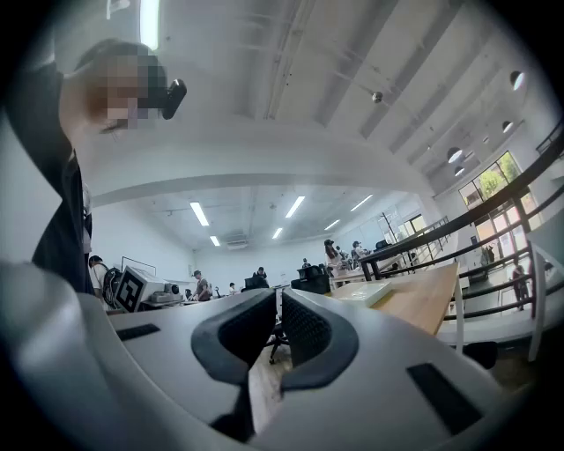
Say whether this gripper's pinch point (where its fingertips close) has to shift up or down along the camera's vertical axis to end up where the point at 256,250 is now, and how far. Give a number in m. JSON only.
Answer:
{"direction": "down", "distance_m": 1.212}

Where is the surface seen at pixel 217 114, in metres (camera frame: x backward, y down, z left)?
(-1.809, -1.937, 1.099)

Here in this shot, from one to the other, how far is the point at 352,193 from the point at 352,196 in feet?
0.940

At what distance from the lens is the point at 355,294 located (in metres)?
0.826

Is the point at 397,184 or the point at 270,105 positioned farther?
the point at 397,184

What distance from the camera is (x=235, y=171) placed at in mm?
1414

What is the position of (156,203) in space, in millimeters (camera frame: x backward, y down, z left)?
(-3009, -602, 3561)

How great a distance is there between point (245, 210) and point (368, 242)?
5859mm

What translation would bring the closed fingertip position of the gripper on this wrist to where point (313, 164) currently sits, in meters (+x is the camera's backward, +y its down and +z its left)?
(-1.715, -0.937, -0.489)

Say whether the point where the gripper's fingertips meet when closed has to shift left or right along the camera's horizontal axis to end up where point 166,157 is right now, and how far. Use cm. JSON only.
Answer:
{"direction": "left", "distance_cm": 141.2}

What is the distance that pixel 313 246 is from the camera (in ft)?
23.308

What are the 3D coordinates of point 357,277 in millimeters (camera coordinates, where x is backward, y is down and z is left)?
(-1888, 838, -1235)

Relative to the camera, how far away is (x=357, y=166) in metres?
2.219

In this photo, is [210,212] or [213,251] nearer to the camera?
[210,212]

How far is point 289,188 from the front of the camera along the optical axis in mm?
4516

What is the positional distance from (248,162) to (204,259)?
5.686 metres

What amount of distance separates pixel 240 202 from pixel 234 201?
176 mm

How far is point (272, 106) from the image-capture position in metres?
1.779

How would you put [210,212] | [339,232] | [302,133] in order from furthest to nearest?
[339,232] > [210,212] > [302,133]

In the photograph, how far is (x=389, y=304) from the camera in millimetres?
570

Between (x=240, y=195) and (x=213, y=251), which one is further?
(x=213, y=251)

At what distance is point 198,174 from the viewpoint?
1.278 m

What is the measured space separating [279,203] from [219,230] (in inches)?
111.40

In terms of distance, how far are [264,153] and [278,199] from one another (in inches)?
127.39

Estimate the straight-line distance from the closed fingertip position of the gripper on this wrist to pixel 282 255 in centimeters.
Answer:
663.6

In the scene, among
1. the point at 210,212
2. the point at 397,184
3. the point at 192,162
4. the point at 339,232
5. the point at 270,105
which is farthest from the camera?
the point at 339,232

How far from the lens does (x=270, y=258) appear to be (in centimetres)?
639.2
